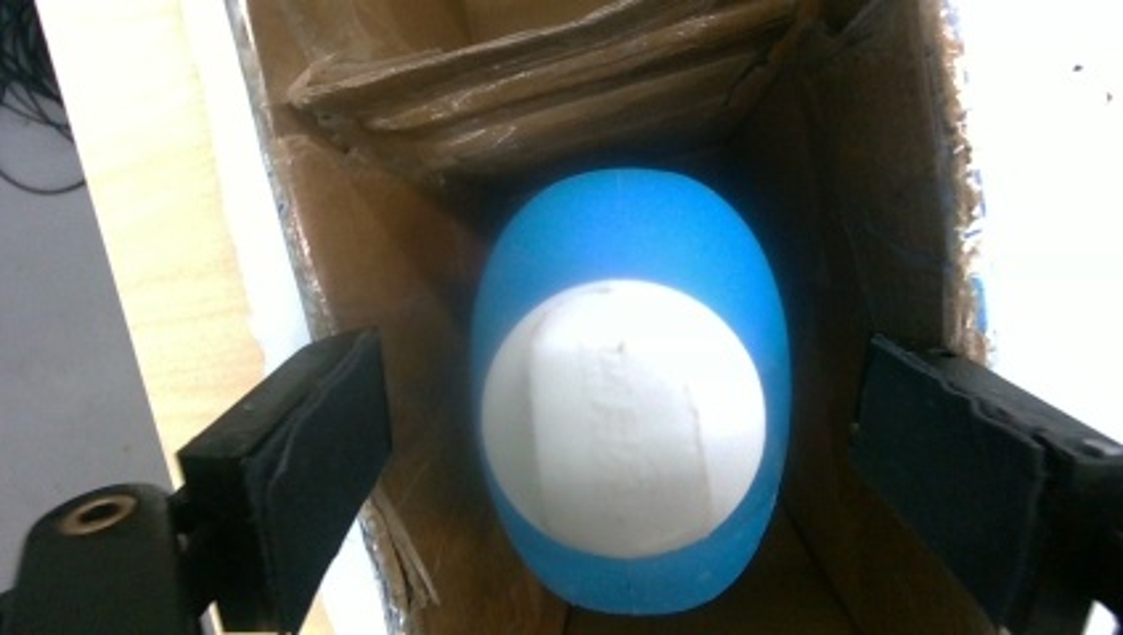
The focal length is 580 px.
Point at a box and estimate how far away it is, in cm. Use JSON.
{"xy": [835, 157], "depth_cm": 11.4}
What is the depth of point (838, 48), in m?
0.104
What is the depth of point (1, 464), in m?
1.101
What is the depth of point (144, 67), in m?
0.291
